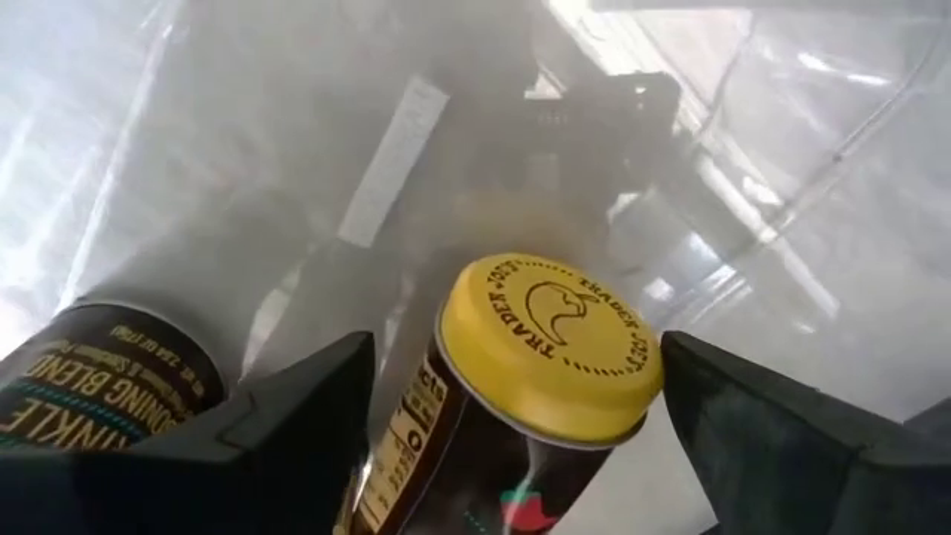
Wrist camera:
**In order to align with the dark-labelled jar @ (x=104, y=387), should the arm translate left or right? Tell me briefly.**
Left for the dark-labelled jar @ (x=104, y=387).

**The yellow lid @ (x=550, y=349): nearer than 0.0088 m to the end effector's fingertips? (yes/no)**
No

**Let me know the depth of the dark-labelled jar @ (x=104, y=387). In meters, please. Tell me briefly.**
I'd estimate 0.116 m.

**What's the image-vertical offset of the dark-labelled jar @ (x=104, y=387) from the gripper's line in the wrist camera, in meters? Tell me briefly.**
A correction of 0.010 m down.

